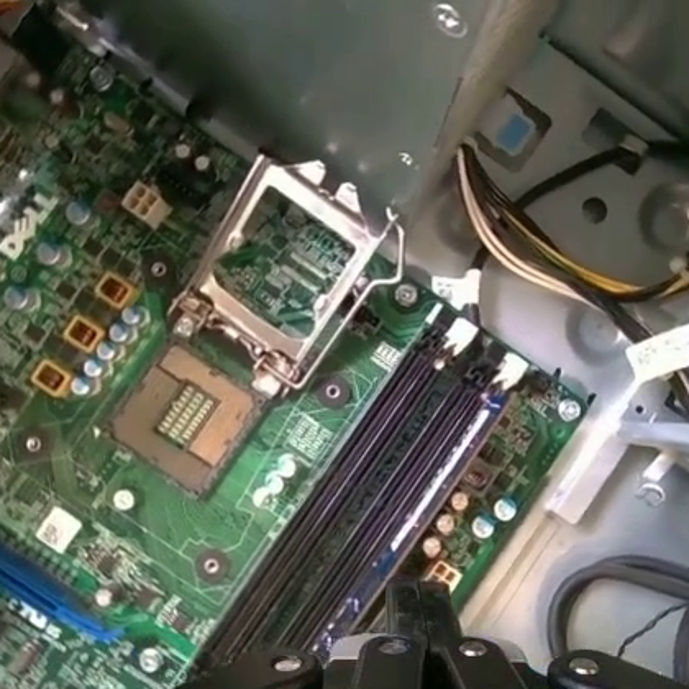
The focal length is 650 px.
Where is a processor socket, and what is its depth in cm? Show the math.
Position in the image: (194, 419)
Edge pixels: (138, 384), (234, 451)
Size in the image = sqrt((234 - 138)^2 + (451 - 384)^2) = 117 px
Physical size: about 4.0 cm
Depth = focal length * physical size / size in the image = 650 * 4.0 / 117 = 22.2 cm
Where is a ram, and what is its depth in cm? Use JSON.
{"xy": [430, 494], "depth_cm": 21.7}
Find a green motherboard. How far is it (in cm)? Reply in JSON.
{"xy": [46, 427], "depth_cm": 22.4}
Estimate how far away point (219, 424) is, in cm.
22.6
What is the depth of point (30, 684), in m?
0.22
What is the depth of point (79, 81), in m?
0.23
